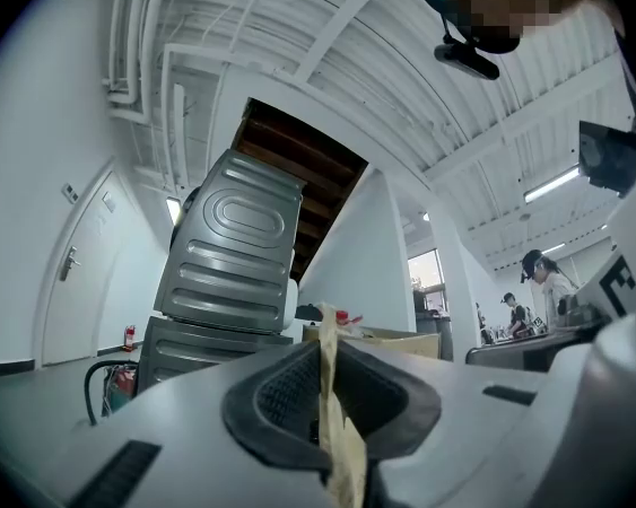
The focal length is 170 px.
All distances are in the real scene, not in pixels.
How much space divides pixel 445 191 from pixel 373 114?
1.511 meters

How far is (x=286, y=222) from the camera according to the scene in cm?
80.0

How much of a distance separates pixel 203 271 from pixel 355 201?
5.758 ft

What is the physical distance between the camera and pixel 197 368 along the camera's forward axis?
0.426 m

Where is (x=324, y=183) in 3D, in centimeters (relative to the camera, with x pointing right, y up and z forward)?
(6.7, 74.2, 171.9)

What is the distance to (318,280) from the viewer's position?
2157 millimetres

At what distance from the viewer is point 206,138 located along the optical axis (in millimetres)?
1421

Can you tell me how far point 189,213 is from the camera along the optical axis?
57.8cm

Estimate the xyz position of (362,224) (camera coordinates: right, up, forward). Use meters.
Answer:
(0.449, 0.310, 1.699)

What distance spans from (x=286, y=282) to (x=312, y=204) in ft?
4.319

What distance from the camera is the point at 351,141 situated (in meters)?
1.328

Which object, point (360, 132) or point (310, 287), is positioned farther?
point (310, 287)

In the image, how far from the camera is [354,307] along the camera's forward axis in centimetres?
143.1

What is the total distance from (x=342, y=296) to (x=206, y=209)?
53.68 inches

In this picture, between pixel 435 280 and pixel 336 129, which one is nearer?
pixel 336 129

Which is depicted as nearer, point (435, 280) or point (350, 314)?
point (350, 314)

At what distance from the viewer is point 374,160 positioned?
1.479 m
